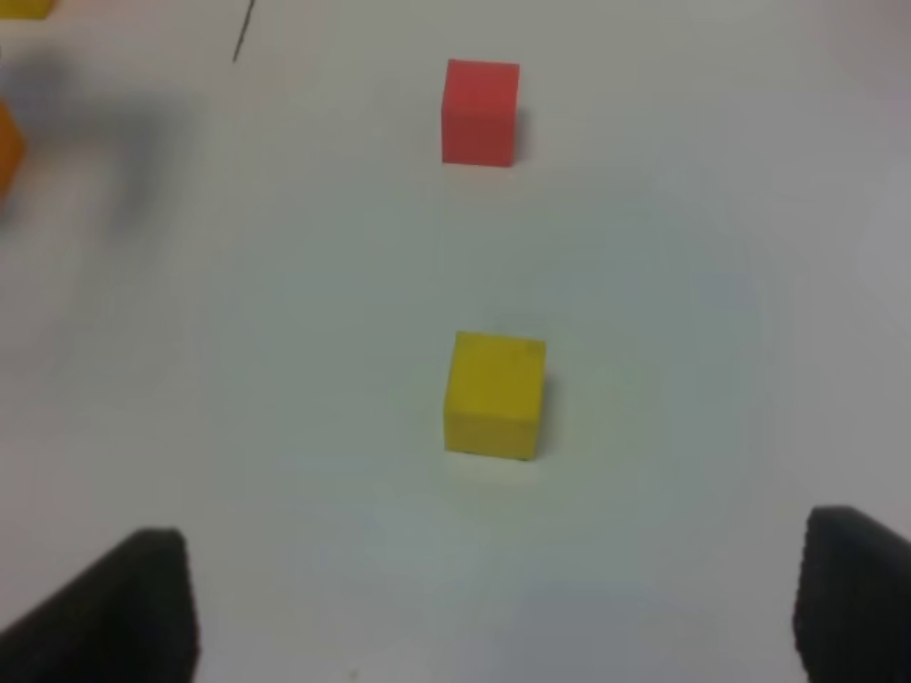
I want to know how far the yellow block seen at <493, 396> is from the red block seen at <481, 110>. A rough figure will do. Spell it out.
Answer: one hundred eighty-two millimetres
The red block seen at <481, 110> less wide than 20 millimetres?
Answer: no
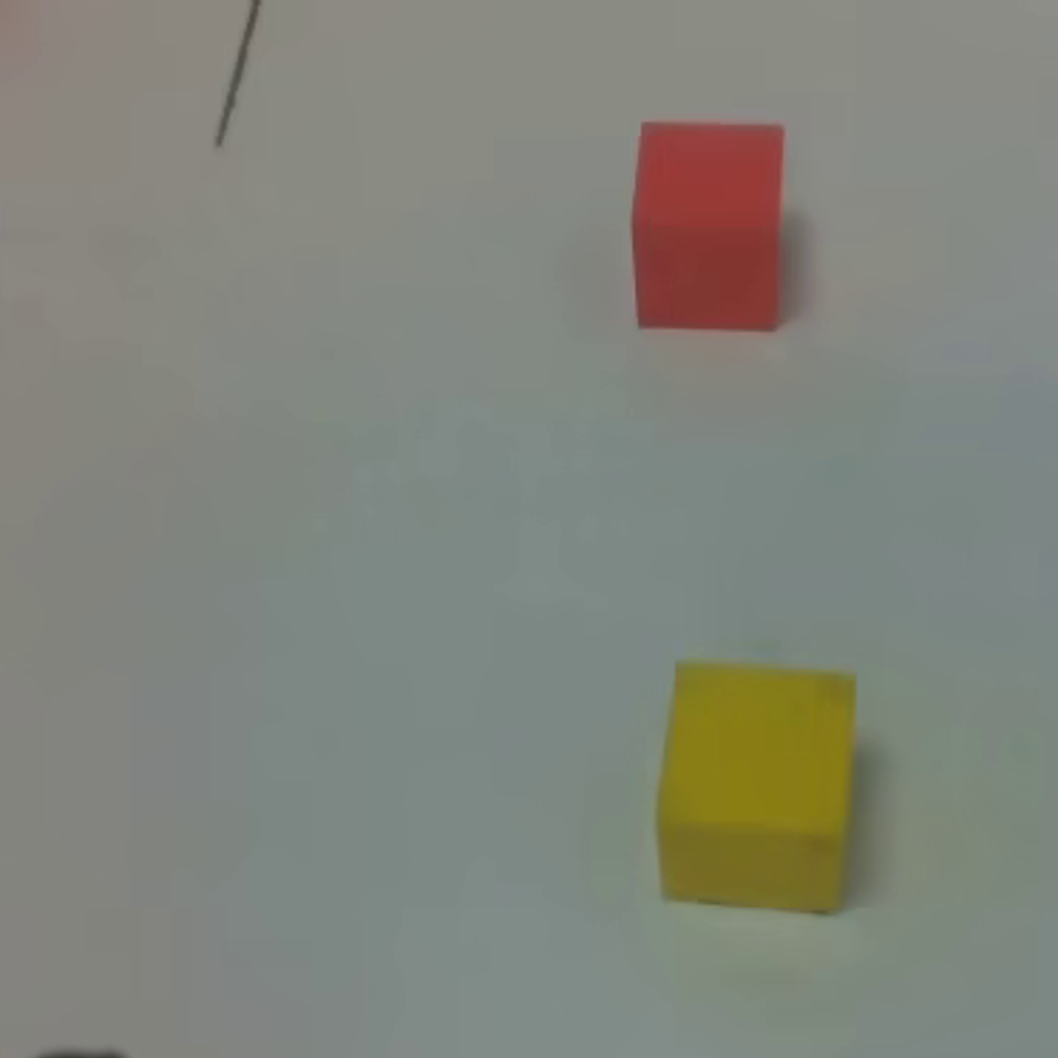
I want to know how far the red cube seen at <704, 225> is from the yellow cube seen at <758, 787>. A rough figure will do. Spell it out.
Answer: one hundred eighty millimetres
The red cube seen at <704, 225> less wide than 20 millimetres?
Answer: no
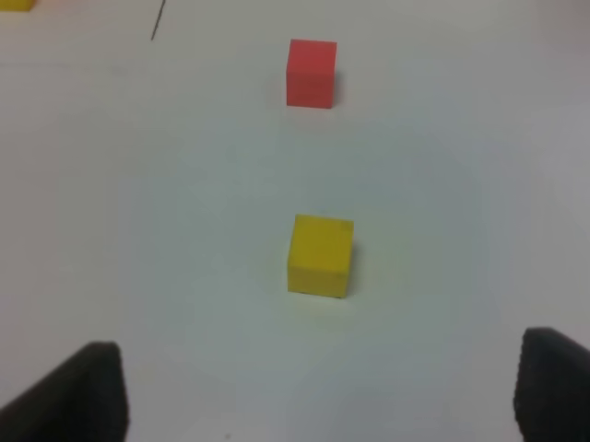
I want to know how far the yellow cube seen at <321, 255> is from the red cube seen at <312, 72>. A rough figure will do. Spell it out.
Answer: one hundred eighty-one millimetres
